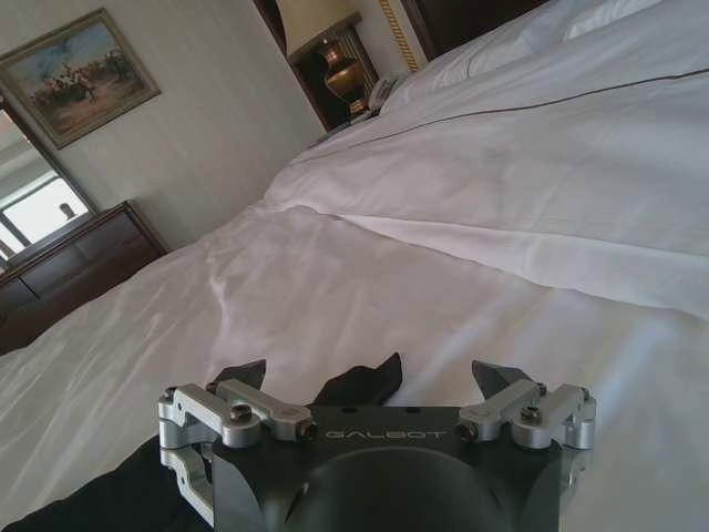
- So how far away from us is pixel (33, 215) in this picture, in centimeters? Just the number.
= 283.2
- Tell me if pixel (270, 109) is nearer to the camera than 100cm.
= no
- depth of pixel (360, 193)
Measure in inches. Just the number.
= 25.2
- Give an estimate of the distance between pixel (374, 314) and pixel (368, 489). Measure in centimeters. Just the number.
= 27.1
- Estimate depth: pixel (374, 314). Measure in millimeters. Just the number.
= 371
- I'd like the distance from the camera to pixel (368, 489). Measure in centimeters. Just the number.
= 10.1
